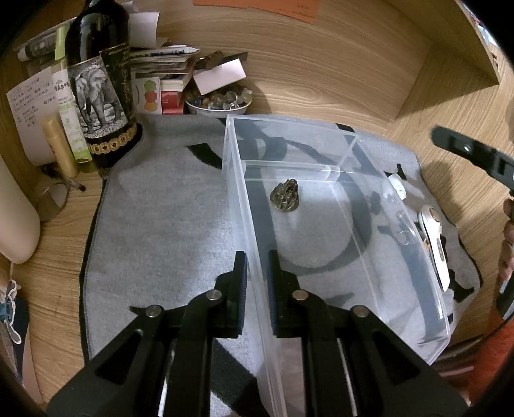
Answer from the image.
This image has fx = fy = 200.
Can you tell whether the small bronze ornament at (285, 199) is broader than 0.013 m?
Yes.

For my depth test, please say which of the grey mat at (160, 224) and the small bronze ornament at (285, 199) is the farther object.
The small bronze ornament.

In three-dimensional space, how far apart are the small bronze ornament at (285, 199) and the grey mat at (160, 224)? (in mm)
About 129 mm.

